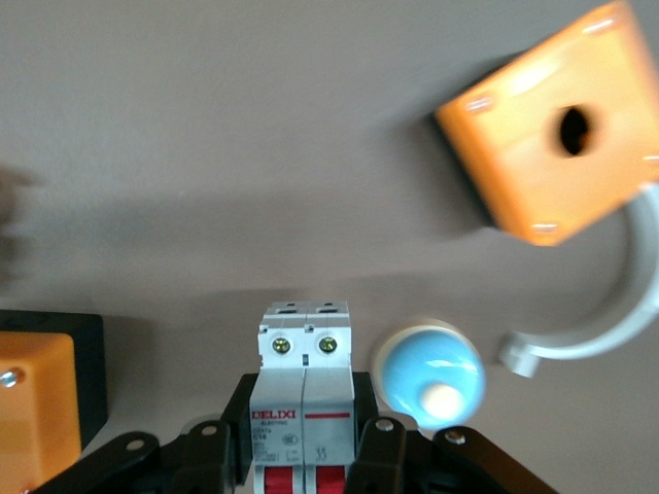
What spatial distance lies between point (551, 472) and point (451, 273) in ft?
0.542

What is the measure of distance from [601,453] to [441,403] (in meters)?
0.151

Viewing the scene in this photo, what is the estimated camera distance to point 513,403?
0.264 meters

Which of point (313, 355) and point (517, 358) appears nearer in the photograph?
point (313, 355)

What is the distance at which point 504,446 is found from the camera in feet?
0.885

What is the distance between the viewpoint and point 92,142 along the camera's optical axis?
224mm

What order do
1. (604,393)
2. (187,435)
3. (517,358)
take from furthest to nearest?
(604,393)
(517,358)
(187,435)

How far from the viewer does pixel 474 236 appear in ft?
0.787

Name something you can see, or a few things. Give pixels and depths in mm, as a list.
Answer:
- circuit breaker [305, 407]: 132 mm

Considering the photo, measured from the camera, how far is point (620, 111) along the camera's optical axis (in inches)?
6.61

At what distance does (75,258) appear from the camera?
9.32 inches

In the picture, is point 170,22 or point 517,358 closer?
point 170,22

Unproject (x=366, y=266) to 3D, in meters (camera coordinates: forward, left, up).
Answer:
(0.242, -0.021, -0.011)

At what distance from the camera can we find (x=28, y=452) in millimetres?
189

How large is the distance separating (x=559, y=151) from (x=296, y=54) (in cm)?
14.3

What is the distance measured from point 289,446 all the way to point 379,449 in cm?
4.1

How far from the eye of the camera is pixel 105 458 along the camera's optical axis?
0.102m

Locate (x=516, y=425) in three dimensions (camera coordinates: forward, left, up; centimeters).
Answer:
(26.7, -12.5, -12.0)
